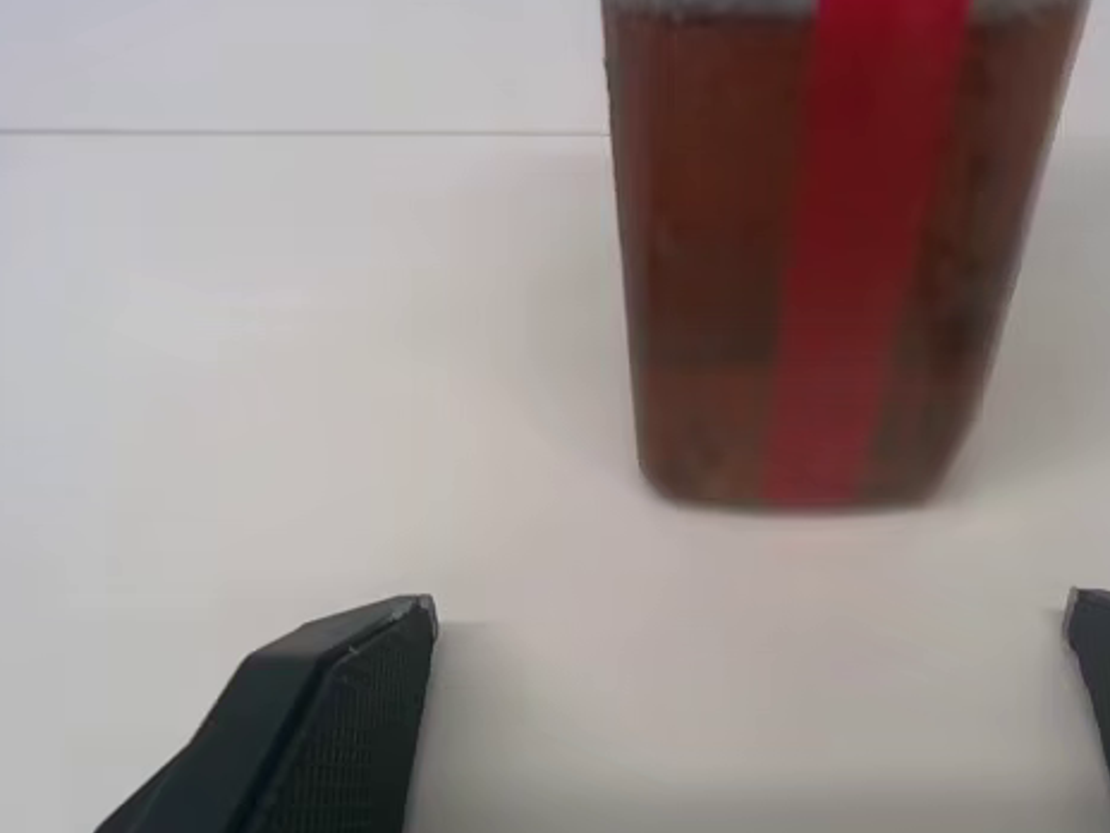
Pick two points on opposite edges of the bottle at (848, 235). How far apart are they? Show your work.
Actual size ≈ 4.0 cm
Edge pixels: (620, 235), (1025, 235)
Size in pixels = 1025 - 620 = 405 px
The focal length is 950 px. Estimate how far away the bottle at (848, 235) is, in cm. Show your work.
Distance from the camera = focal length * actual size / size in pixels = 950 * 4.0 / 405 = 9.4 cm
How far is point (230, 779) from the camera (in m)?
0.063
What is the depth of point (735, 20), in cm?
7.7
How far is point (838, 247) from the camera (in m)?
0.091
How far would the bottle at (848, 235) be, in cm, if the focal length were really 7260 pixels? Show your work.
Distance from the camera = focal length * actual size / size in pixels = 7260 * 4.0 / 405 = 71.7 cm
